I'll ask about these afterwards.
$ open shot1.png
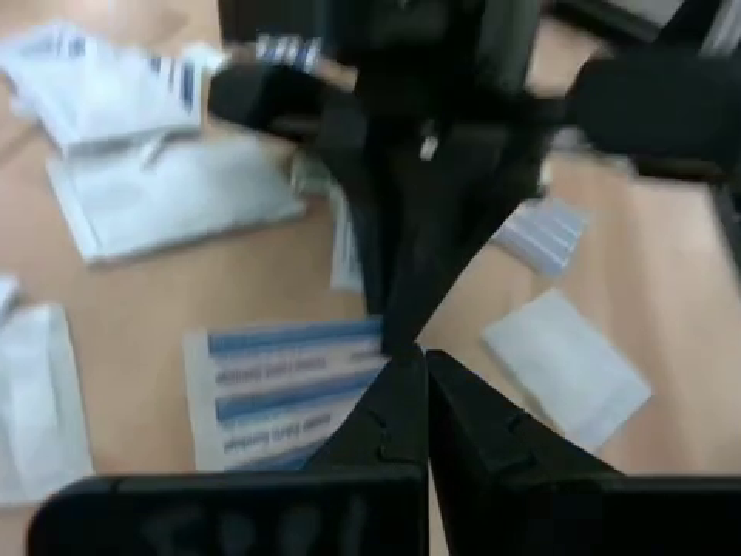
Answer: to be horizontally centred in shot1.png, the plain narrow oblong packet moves right.
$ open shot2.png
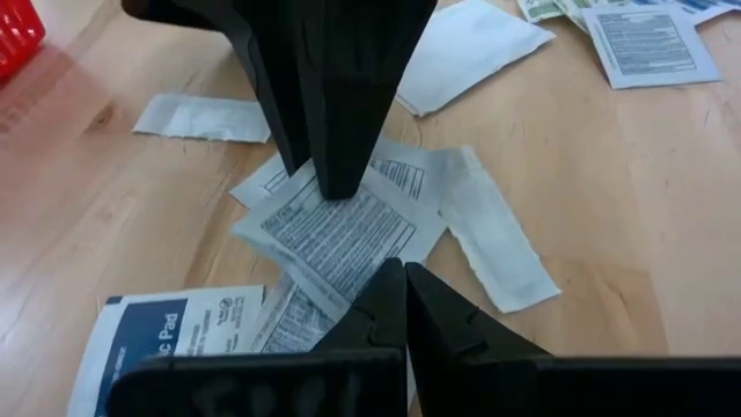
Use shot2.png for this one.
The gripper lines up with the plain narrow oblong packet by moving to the right.
